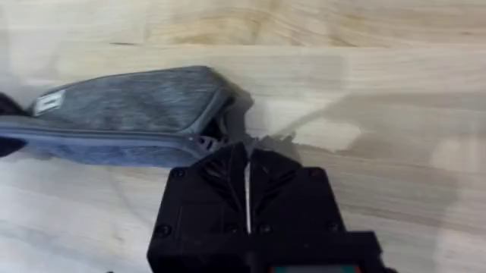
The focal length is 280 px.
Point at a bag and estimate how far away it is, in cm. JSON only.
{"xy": [134, 118], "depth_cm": 23.2}
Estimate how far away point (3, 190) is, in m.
0.353
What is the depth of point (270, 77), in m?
0.251
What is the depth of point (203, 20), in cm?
27.0
